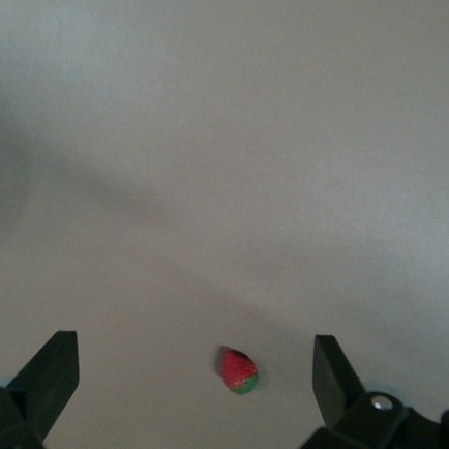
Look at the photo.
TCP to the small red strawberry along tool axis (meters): 0.174
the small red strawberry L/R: right
